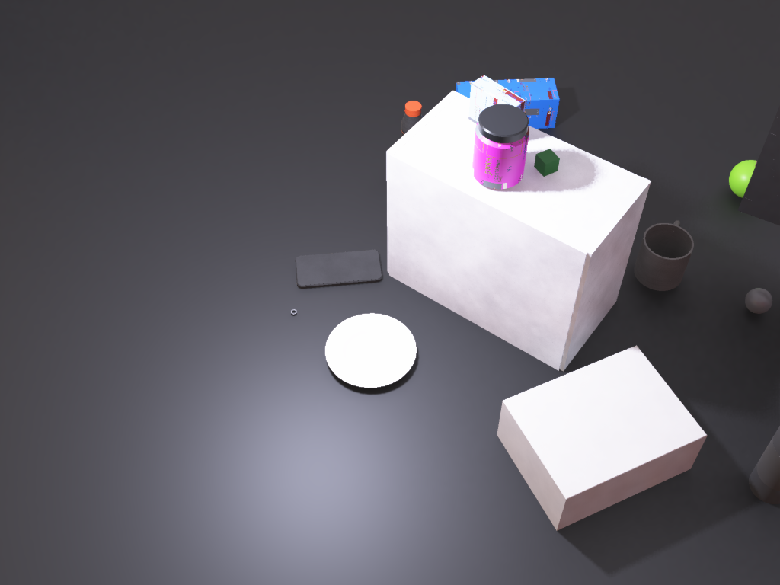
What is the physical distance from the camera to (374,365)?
1.517 metres

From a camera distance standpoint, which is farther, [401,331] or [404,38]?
[404,38]

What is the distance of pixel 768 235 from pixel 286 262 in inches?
33.91

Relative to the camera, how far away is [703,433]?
1.328 m

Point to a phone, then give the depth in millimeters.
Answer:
[338, 269], 1640 millimeters

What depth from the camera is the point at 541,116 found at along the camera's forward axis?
185.8 centimetres

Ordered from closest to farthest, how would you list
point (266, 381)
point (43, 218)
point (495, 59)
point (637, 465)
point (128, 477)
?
1. point (637, 465)
2. point (128, 477)
3. point (266, 381)
4. point (43, 218)
5. point (495, 59)

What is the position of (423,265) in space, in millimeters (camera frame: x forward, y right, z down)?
(1558, 54, -44)

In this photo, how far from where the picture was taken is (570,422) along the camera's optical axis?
134.0cm

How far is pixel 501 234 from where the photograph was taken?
54.36 inches

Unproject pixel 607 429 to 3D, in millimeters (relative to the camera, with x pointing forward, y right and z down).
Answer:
(1332, 306, 193)

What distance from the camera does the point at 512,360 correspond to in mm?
1526

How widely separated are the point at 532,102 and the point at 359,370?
66.9 cm

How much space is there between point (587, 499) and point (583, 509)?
0.095 feet

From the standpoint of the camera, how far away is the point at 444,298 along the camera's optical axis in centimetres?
158.3

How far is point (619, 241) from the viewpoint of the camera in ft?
4.606

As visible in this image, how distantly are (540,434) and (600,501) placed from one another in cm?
12.7

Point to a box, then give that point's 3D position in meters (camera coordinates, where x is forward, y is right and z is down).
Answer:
(598, 436), at (1.326, 0.291, 0.201)

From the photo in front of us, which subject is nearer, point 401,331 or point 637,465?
point 637,465
